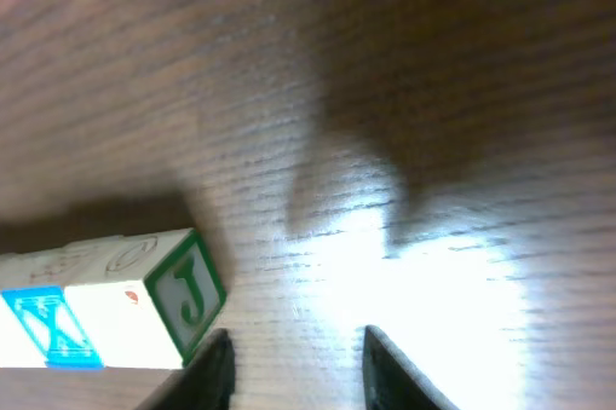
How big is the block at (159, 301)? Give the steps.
Real span ≈ 4.4 cm
Edge pixels: (74, 313), (224, 293)
Span in pixels = sqrt((224 - 74)^2 + (313 - 293)^2) = 151 px
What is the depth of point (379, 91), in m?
0.090
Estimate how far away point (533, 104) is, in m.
0.082
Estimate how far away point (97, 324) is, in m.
0.112
